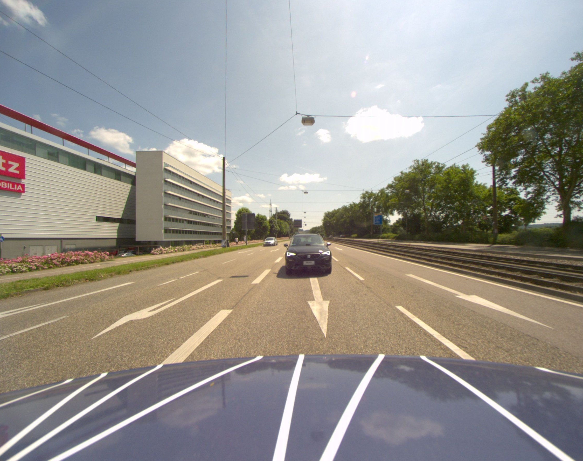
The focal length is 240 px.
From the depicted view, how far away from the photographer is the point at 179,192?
74.5 meters

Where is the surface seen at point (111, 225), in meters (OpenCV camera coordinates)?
(-51.43, -1.12, 70.24)

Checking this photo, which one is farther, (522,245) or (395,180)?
(395,180)

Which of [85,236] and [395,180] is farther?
[85,236]

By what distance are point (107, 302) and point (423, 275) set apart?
10294 millimetres

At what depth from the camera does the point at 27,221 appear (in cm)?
5026

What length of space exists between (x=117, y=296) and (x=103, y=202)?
252 feet

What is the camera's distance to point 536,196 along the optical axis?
2436 centimetres

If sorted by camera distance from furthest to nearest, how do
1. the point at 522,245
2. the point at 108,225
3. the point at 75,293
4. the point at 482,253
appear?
the point at 108,225 → the point at 522,245 → the point at 482,253 → the point at 75,293

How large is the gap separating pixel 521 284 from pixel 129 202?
91736 mm

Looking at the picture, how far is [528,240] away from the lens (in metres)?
25.3

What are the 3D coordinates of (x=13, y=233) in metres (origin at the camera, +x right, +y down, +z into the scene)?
(-53.12, 0.68, 47.97)

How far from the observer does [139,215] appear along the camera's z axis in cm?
6704

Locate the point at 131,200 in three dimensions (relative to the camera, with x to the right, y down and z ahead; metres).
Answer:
(-50.82, -9.48, 78.23)

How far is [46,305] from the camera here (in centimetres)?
677

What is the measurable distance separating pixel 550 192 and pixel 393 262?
88.9ft

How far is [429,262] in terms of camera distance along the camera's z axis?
12.7m

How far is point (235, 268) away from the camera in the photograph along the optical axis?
12902 mm

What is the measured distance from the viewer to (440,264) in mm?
11648

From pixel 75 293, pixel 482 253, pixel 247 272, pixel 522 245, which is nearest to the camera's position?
pixel 75 293

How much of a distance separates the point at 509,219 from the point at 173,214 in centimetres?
7821

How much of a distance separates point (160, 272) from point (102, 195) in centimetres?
7212

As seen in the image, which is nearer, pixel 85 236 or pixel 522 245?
pixel 522 245
